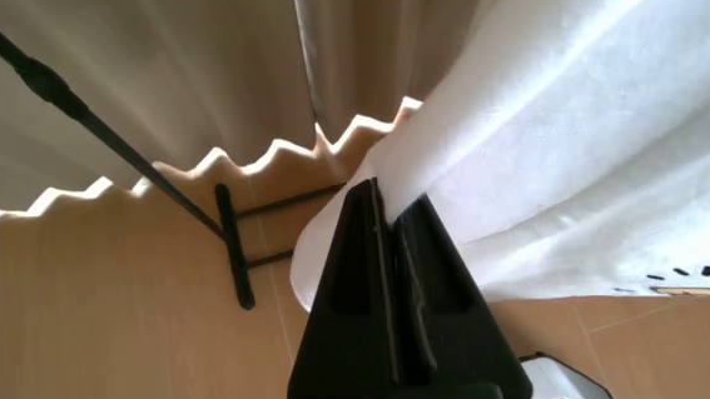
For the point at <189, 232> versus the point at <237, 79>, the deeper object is the point at <189, 232>.
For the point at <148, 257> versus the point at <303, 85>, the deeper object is the point at <148, 257>.
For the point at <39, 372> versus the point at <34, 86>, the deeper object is the point at <39, 372>.
